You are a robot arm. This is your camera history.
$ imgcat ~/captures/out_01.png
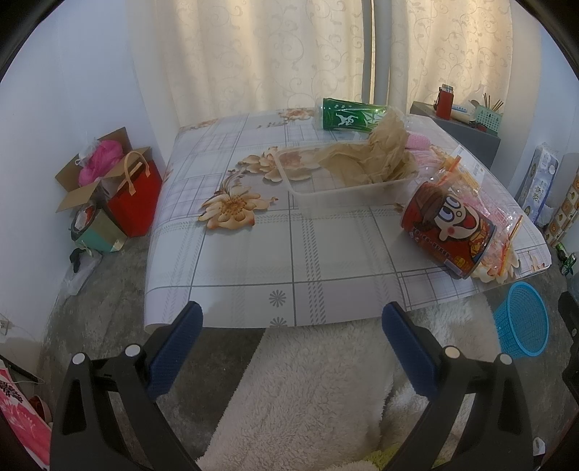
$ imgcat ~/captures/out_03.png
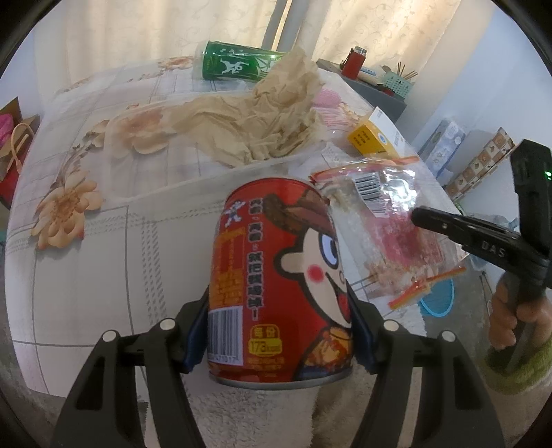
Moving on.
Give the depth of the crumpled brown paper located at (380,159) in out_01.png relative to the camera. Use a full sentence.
The distance between the lens and the crumpled brown paper located at (380,159) in out_01.png is 9.3 in.
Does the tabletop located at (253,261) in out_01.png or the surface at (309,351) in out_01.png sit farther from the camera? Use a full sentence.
In terms of distance to the camera, between the tabletop located at (253,261) in out_01.png and the surface at (309,351) in out_01.png the larger belongs to the tabletop located at (253,261) in out_01.png.
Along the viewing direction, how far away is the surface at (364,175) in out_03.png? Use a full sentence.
Measured from the camera, the surface at (364,175) in out_03.png is 6.9 in away.
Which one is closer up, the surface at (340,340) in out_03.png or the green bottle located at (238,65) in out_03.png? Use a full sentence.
Of the surface at (340,340) in out_03.png and the green bottle located at (238,65) in out_03.png, the one in front from the camera's view is the surface at (340,340) in out_03.png.
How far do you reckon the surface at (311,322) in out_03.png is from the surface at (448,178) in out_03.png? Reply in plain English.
Straight-line distance, the surface at (311,322) in out_03.png to the surface at (448,178) in out_03.png: 68.9 in.
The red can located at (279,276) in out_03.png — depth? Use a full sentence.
The camera sees the red can located at (279,276) in out_03.png at a depth of 2.7 in.
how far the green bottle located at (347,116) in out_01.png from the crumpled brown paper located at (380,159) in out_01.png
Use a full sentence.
The 3D distance between the green bottle located at (347,116) in out_01.png and the crumpled brown paper located at (380,159) in out_01.png comes to 8.7 in.
